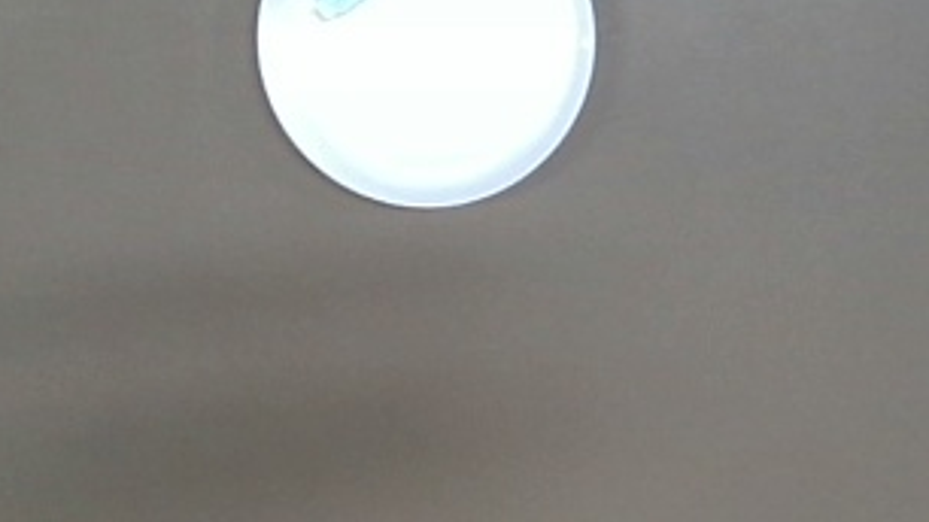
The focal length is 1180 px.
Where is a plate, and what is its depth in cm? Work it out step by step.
Position in the image: (429, 95)
Edges: (259, 39), (593, 39)
Span in the image = 593 - 259 = 334 px
Physical span ≈ 18.5 cm
Depth = focal length * physical span / span in the image = 1180 * 18.5 / 334 = 65.4 cm
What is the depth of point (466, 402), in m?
0.688
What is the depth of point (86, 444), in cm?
68.5
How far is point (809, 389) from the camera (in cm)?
69.1
